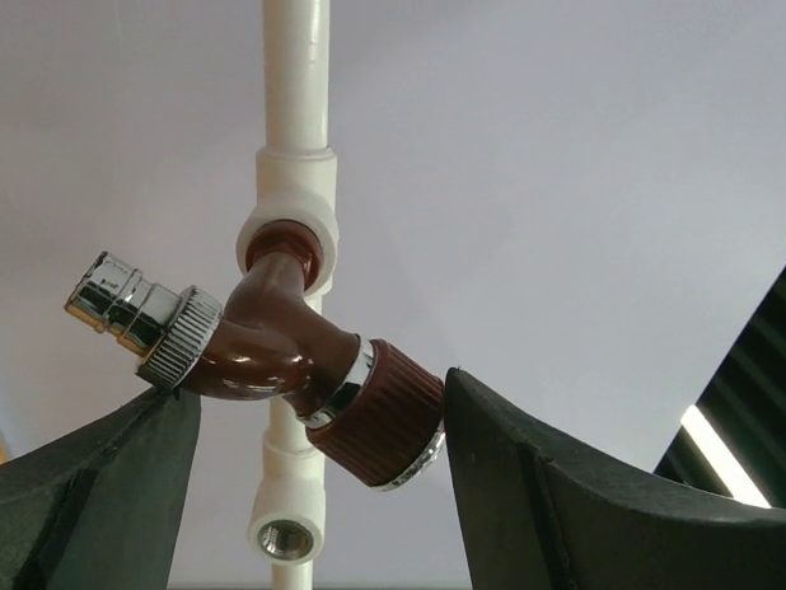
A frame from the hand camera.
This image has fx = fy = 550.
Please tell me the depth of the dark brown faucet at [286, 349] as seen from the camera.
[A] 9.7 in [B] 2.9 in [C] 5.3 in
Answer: [C] 5.3 in
